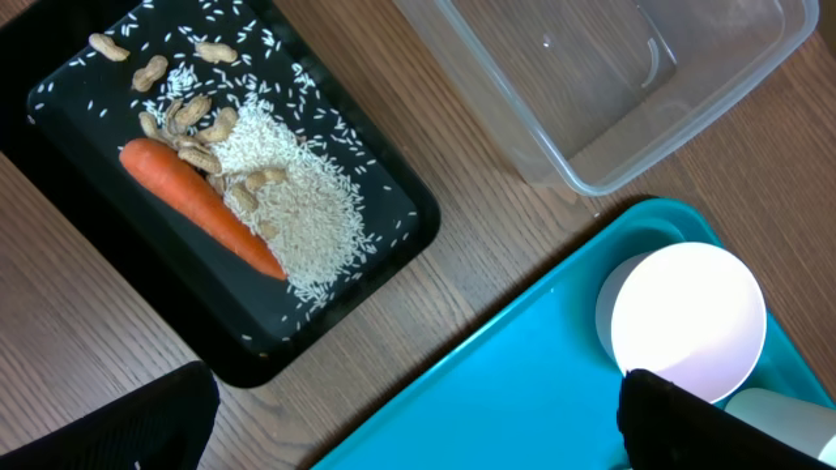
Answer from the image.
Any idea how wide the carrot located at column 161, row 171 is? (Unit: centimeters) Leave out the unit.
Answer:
2.4
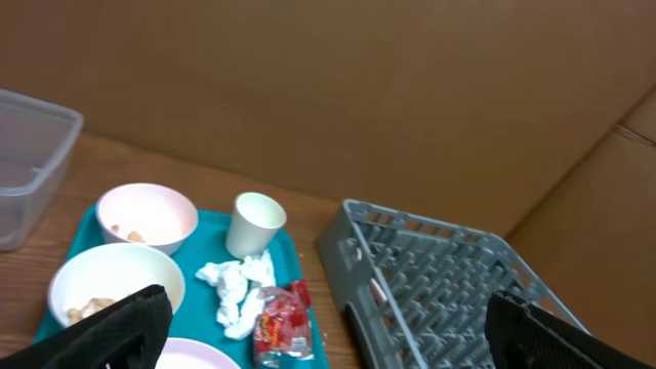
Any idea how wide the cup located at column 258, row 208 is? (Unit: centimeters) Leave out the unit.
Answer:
6.4
